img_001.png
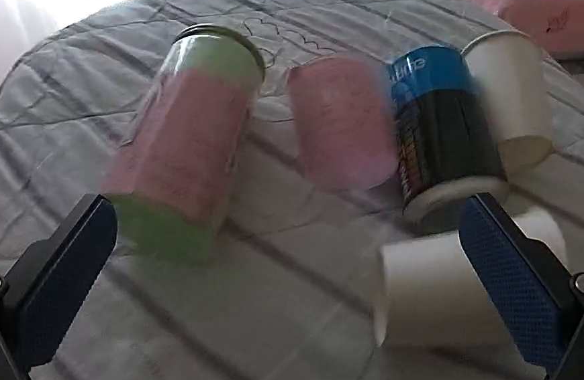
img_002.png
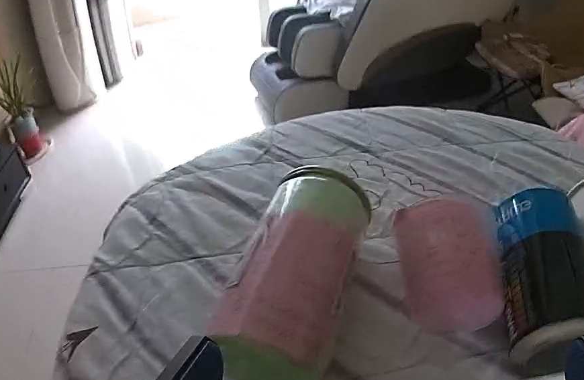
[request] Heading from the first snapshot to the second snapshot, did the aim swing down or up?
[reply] Up
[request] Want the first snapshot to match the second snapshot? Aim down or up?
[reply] Up
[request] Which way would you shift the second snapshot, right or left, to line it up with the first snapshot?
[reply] Left
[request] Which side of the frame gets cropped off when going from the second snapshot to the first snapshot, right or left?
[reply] Left
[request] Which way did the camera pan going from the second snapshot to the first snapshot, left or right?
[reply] Right
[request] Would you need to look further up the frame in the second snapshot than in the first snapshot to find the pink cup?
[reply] No
